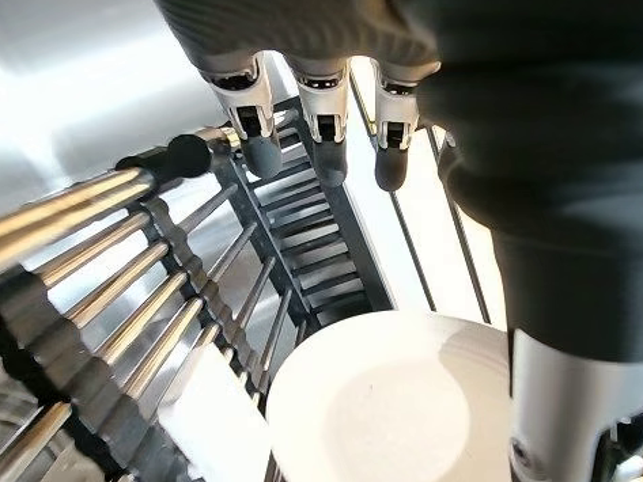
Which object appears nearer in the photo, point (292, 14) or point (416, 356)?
point (292, 14)

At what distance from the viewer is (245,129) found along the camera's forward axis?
0.577 ft

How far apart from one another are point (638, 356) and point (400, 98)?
0.384ft

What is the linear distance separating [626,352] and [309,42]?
0.08 m

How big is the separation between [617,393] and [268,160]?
0.16 metres

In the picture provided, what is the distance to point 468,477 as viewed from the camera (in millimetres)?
243

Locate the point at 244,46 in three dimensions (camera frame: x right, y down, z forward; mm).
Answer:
(-16, -41, 95)

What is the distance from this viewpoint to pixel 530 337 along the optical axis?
64 mm

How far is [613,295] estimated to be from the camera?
2.12 inches

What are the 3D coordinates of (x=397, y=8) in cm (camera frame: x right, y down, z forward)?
(1.1, -3.3, 6.2)

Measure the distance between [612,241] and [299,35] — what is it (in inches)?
2.63

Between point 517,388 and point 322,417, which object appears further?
point 322,417

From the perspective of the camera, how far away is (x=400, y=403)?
29.6 cm

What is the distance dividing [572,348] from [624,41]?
4.1 centimetres

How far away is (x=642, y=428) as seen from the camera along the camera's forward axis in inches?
2.44

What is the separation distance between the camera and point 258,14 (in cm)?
8.2

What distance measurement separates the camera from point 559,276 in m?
0.06

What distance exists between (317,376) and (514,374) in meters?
0.24

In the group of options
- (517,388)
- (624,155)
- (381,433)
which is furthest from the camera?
(381,433)

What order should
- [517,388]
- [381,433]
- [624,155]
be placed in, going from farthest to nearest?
[381,433], [517,388], [624,155]

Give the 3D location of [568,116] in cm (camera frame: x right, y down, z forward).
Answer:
(2.9, -1.5, 4.8)

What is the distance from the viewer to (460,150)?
0.06 m

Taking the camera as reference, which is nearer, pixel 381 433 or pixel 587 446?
pixel 587 446
